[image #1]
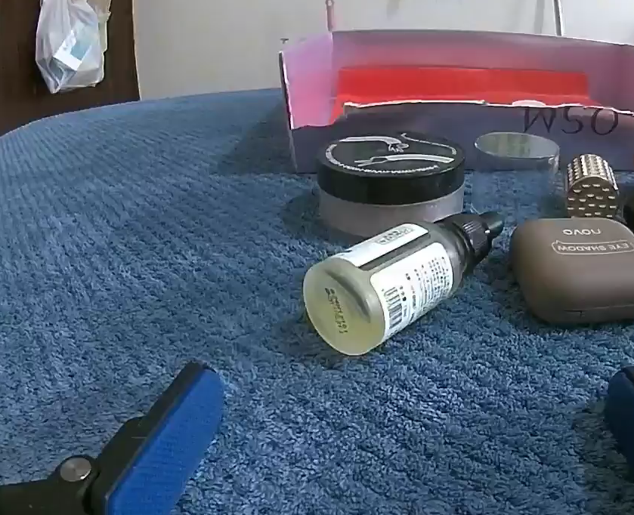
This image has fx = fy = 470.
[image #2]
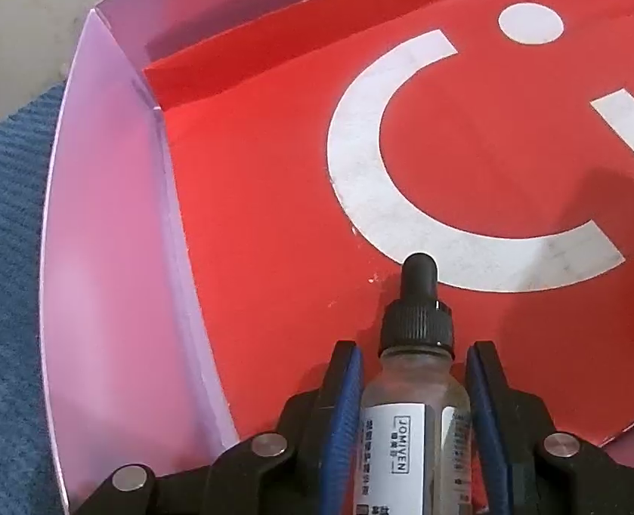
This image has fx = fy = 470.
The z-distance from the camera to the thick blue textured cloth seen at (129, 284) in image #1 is 0.172 meters.
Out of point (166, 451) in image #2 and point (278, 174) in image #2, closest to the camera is point (166, 451) in image #2.
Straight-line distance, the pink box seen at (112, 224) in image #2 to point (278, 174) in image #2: 0.070 meters.
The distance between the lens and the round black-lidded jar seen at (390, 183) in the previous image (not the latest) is 0.170 meters.
